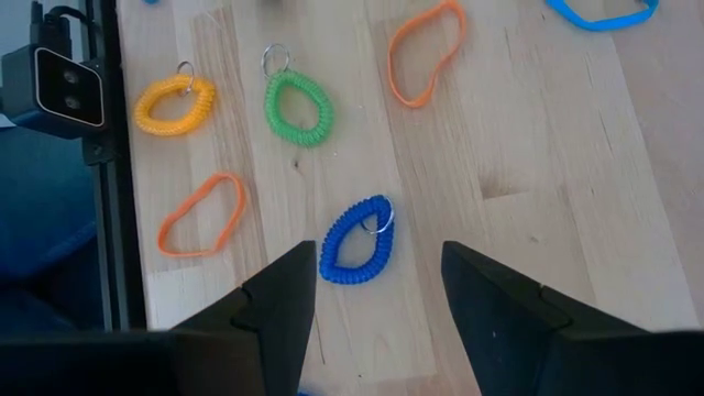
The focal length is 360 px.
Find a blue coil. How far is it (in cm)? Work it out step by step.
Position in the image: (375, 205)
Edges: (352, 284), (362, 201)
Size in the image = √((362 - 352)² + (284 - 201)²) = 84 px
Actual size ≈ 5.1 cm
Depth = focal length · actual size / size in the image = 360 · 5.1 / 84 = 21.9 cm
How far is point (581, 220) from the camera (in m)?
0.205
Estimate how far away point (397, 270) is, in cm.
21.9
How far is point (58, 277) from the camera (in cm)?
54.6
